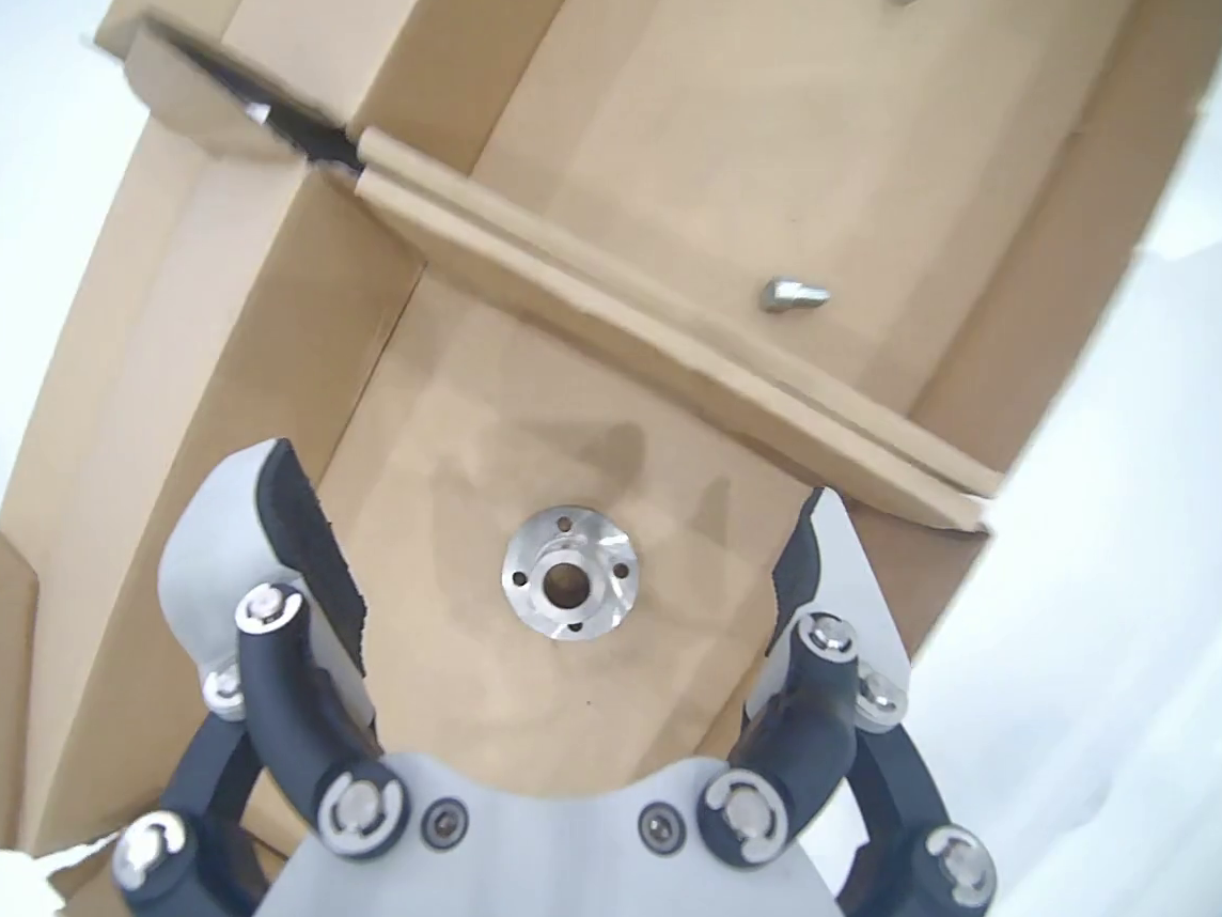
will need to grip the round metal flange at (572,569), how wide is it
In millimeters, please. About 57 mm.
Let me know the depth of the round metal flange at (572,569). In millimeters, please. Maybe 215 mm.
